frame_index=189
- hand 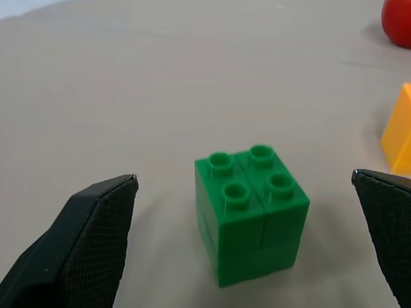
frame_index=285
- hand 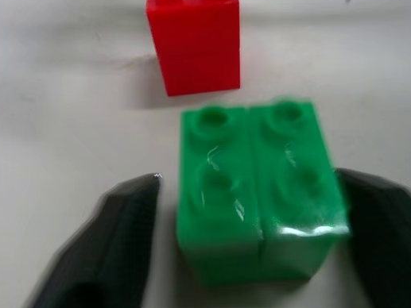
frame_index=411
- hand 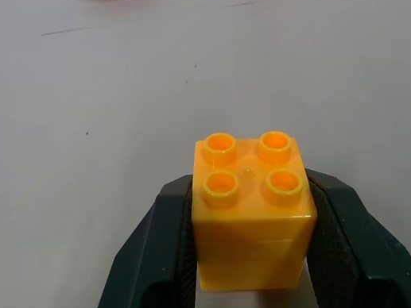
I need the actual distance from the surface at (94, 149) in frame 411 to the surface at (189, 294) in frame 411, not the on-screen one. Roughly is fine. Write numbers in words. one hundred four millimetres
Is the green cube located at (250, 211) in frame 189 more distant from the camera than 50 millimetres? yep
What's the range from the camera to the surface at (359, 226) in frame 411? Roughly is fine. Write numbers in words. sixty-three millimetres
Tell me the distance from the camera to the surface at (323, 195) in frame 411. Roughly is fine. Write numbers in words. seventy-four millimetres
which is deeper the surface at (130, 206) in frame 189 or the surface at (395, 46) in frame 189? the surface at (395, 46) in frame 189
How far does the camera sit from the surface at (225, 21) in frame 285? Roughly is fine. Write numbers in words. one hundred nine millimetres
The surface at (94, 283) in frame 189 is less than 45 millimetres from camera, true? nope
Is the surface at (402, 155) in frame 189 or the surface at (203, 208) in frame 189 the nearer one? the surface at (203, 208) in frame 189
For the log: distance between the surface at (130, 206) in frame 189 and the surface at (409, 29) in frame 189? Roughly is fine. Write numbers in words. three hundred ten millimetres
